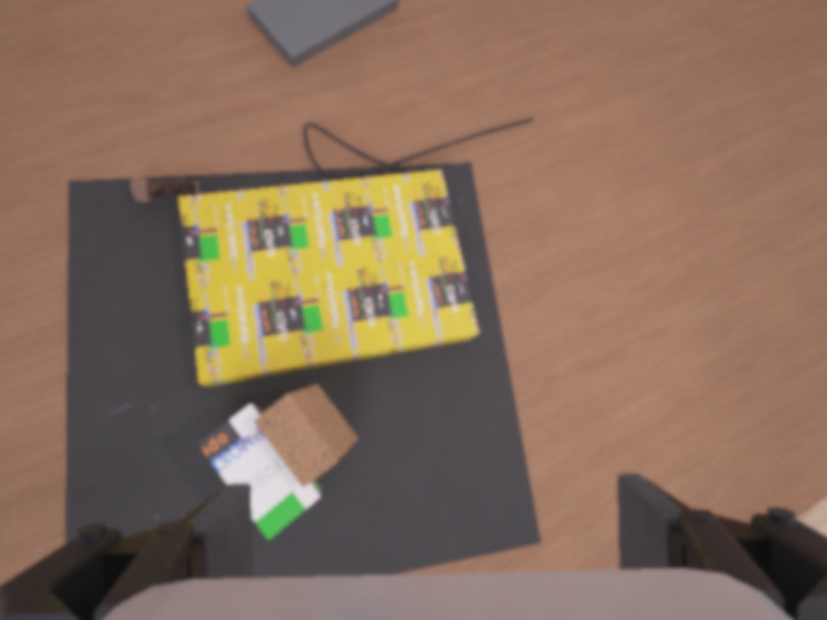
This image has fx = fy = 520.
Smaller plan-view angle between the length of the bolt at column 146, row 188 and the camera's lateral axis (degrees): 7
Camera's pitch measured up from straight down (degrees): 16
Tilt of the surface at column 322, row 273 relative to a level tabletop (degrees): 0
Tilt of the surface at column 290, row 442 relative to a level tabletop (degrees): 15
